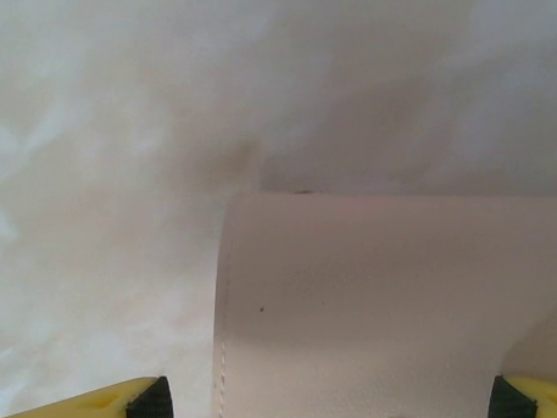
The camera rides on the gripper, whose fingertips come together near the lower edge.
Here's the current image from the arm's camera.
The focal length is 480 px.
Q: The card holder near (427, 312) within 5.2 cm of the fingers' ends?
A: yes
